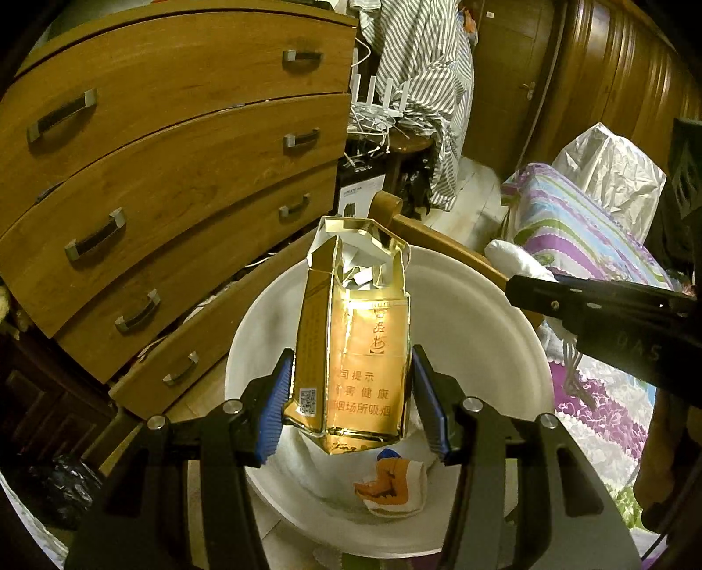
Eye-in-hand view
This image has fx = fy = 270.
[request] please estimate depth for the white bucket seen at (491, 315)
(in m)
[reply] About 0.224 m.
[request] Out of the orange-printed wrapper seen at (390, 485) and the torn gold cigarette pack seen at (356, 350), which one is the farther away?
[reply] The orange-printed wrapper.
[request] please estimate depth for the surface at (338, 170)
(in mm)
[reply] About 708 mm.
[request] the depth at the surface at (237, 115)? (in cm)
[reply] About 33.9 cm.
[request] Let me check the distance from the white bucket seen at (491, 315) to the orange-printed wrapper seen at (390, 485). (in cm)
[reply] About 18.6 cm.
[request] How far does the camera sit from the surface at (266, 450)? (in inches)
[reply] About 2.6 in.
